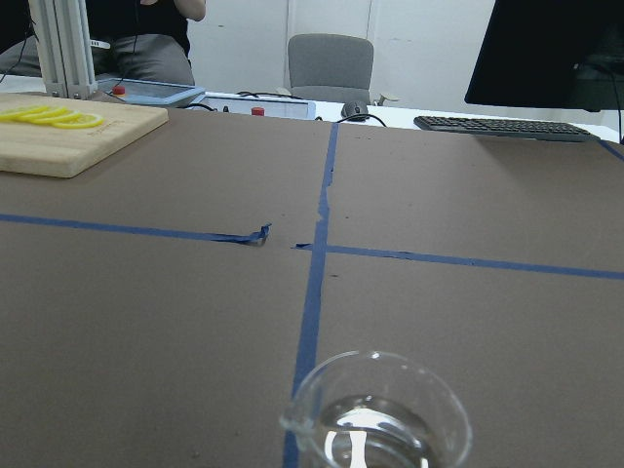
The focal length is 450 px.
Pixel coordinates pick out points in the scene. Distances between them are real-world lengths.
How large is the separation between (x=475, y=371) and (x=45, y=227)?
31.3cm

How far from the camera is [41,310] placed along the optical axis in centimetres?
25.4

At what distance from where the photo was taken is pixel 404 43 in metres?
2.42

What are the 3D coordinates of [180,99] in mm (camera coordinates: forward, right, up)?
(1110, -326, 326)

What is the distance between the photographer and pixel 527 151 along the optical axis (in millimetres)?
635

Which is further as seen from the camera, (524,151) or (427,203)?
(524,151)

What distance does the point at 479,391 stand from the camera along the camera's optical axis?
0.22 m

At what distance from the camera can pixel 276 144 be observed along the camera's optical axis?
22.58 inches

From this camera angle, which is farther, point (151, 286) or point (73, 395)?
point (151, 286)

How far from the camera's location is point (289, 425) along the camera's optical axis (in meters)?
0.20

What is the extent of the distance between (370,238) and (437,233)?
6.1cm

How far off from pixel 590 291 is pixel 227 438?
0.27 metres

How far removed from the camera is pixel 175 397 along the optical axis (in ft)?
0.68

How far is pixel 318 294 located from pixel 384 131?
44.1 cm

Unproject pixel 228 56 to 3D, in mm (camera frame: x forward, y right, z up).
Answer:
(2488, -467, 974)

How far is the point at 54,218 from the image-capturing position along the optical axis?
352 millimetres

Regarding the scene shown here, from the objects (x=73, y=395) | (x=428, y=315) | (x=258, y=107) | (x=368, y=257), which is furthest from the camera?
(x=258, y=107)

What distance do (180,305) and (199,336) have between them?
0.03 metres

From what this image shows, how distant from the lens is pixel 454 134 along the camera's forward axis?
0.69 m

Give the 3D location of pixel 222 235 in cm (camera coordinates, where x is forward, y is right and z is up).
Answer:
(34.8, -7.0, -0.2)

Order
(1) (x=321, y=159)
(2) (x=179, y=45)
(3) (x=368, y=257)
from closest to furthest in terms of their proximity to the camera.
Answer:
(3) (x=368, y=257) < (1) (x=321, y=159) < (2) (x=179, y=45)

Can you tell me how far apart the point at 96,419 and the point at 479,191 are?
0.41m

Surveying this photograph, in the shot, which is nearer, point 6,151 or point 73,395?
point 73,395
